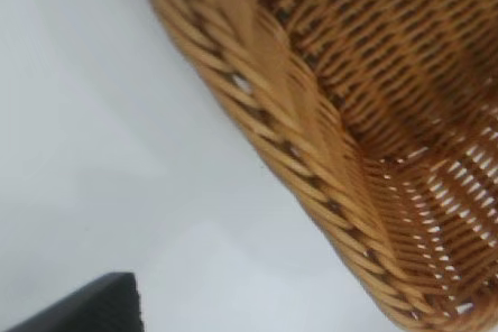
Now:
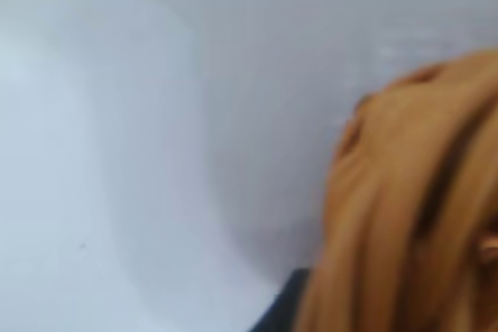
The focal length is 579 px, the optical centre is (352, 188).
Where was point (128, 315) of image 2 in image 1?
[196, 151]
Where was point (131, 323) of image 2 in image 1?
[199, 157]
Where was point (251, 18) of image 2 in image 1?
out of view
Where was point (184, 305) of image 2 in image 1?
[232, 138]
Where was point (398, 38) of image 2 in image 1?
out of view
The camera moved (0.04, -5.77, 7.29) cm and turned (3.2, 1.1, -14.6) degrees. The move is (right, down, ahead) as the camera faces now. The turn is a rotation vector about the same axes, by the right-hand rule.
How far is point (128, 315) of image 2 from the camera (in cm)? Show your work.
Match in image 1: (196, 151)
Lens distortion: small
Corrected for the turn = (196, 151) rotated by (-3.2, -1.1, 14.6) degrees = (195, 143)
Shift in y = 143 - 315 = -172 px
Pixels from centre = 143 - 188 = -45 px
Depth = (focal length * move down - pixels from centre * move ahead) / shift = (579 * (-5.77) - (-45) * 7.29) / (-172) = (-3340.83 - (-328.05)) / (-172) = -3012.78 / (-172) = 17.5 cm
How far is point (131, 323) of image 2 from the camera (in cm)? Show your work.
Match in image 1: (199, 157)
Lens distortion: small
Corrected for the turn = (199, 157) rotated by (-3.2, -1.1, 14.6) degrees = (196, 150)
Shift in y = 150 - 323 = -173 px
Pixels from centre = 150 - 188 = -38 px
Depth = (focal length * move down - pixels from centre * move ahead) / shift = (579 * (-5.77) - (-38) * 7.29) / (-173) = (-3340.83 - (-277.02)) / (-173) = -3063.81 / (-173) = 17.7 cm
